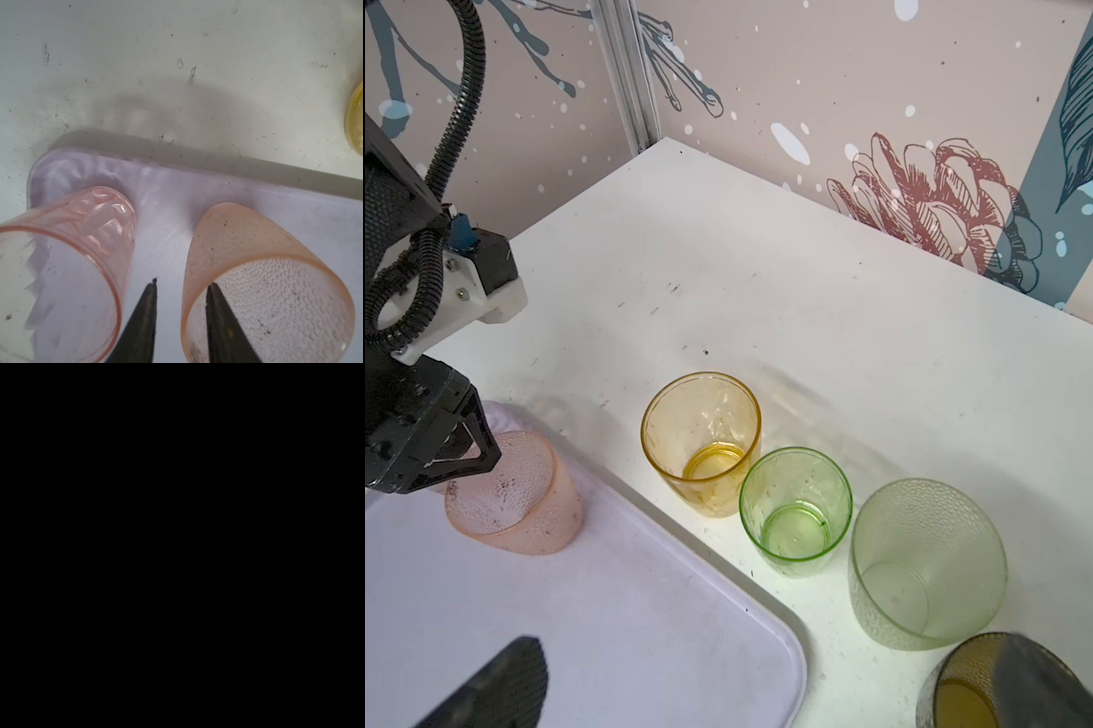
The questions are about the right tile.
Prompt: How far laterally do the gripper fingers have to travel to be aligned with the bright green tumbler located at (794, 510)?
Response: right 0.023 m

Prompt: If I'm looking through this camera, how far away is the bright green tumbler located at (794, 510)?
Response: around 0.371 m

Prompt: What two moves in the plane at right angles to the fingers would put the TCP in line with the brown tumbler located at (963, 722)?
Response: right 0.124 m, down 0.216 m

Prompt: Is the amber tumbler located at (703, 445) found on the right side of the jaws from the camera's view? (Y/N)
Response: N

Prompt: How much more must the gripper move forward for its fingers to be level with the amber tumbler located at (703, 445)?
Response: around 0.279 m

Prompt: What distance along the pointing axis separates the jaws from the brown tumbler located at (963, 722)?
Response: around 0.108 m

